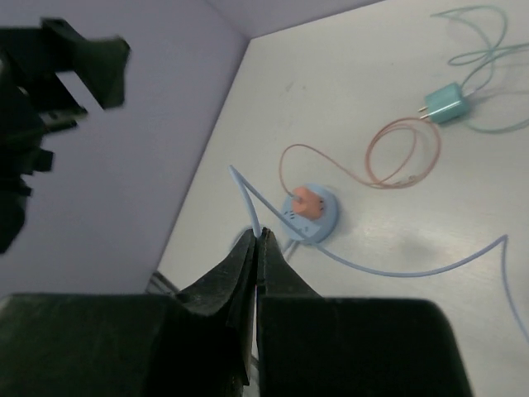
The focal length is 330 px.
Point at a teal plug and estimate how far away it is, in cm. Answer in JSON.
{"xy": [447, 103], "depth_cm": 43.0}
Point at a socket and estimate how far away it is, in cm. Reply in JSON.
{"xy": [319, 222], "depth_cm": 51.8}
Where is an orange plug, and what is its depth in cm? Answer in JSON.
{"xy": [307, 202], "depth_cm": 49.8}
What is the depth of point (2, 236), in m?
0.34
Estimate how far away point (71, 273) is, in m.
0.74
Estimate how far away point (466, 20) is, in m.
0.48
